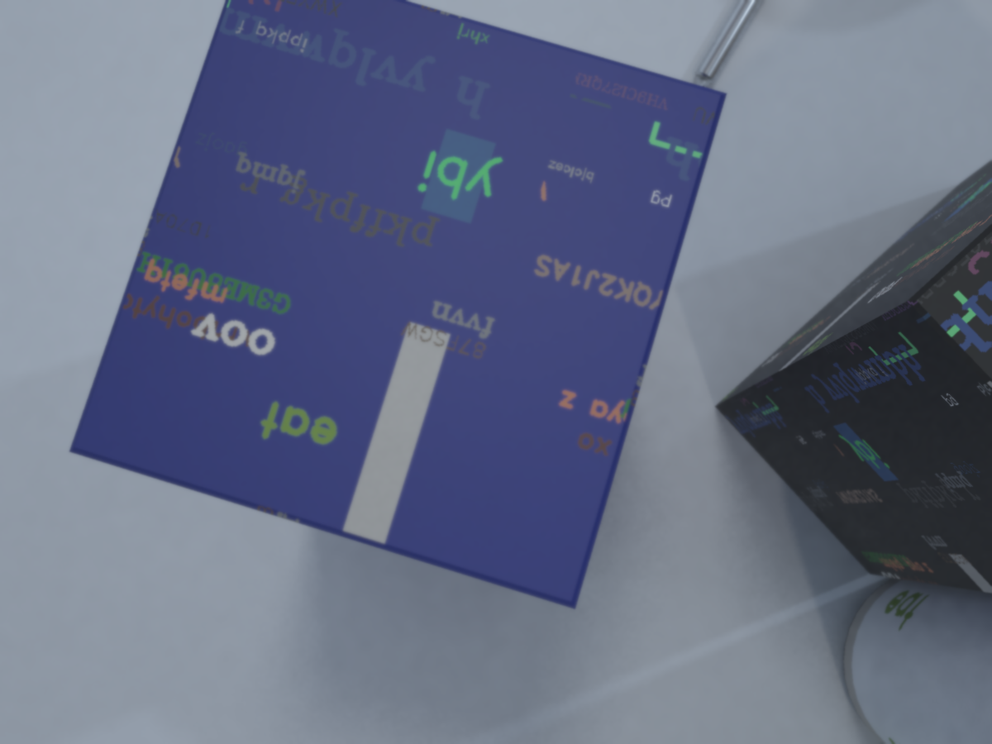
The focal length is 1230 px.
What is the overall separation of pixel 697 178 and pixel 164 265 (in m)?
0.07

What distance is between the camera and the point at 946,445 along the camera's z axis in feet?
0.70

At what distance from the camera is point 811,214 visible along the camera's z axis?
1.171 feet

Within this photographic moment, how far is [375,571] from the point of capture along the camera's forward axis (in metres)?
0.35

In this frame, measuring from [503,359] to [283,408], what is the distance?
0.03 metres

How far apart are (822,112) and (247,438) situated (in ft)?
0.84

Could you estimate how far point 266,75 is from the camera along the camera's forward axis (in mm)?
159

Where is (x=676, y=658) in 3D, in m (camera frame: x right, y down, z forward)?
(0.050, 0.080, 0.342)

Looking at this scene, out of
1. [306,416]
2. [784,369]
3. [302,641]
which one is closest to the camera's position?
[306,416]

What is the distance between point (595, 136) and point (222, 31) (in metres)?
0.05

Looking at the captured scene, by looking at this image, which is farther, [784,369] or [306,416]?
[784,369]

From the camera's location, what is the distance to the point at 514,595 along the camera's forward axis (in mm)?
345

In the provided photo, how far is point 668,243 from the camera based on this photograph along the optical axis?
0.16 meters

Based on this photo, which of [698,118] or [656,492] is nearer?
[698,118]

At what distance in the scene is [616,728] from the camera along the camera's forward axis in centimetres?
34.0

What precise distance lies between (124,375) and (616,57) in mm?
243

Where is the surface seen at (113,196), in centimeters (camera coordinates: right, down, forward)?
(-11.2, -5.2, 36.0)

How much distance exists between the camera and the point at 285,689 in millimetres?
342

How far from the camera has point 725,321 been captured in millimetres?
353

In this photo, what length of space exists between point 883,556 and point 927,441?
10.3cm

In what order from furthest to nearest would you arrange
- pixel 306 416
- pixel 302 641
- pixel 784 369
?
1. pixel 302 641
2. pixel 784 369
3. pixel 306 416

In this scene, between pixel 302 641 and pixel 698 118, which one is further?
pixel 302 641

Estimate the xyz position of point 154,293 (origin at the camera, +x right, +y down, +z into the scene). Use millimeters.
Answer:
(-43, -10, 156)
